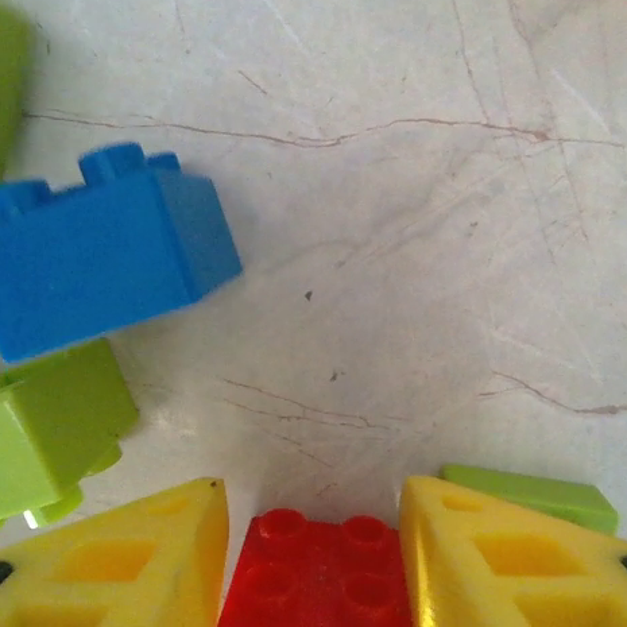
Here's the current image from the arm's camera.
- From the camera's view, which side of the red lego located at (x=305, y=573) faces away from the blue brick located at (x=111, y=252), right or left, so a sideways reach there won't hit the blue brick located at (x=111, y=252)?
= right
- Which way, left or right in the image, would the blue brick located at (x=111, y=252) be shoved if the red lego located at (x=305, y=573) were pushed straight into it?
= left
